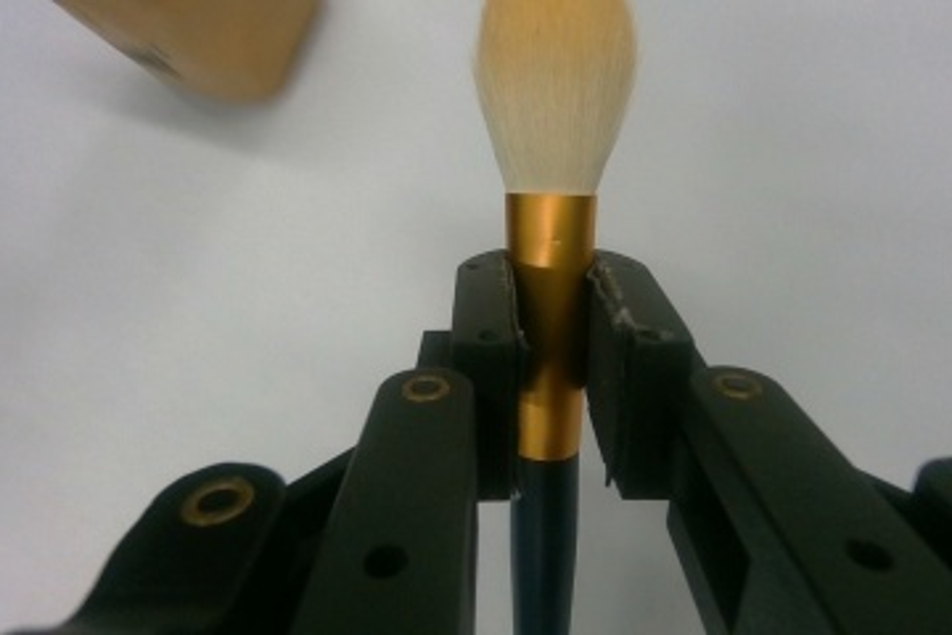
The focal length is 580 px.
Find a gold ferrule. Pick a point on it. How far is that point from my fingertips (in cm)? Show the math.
Where the fingertips would meet: at (552, 350), depth ≈ 11.2 cm
Gold ferrule: at (548, 218), depth ≈ 9.5 cm
Ahead = object depth - fingertip depth = 9.5 - 11.2 = -1.7 cm
Right of the fingertips ≈ -0.2 cm
Down from the fingertips ≈ -2.3 cm
Straight-line distance = √(ahead² + right² + down²) = √((-1.7)² + (-0.2)² + (-2.3)²) = 2.9 cm
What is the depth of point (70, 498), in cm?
21.7
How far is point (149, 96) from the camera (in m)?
0.240
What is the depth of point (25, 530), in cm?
22.1
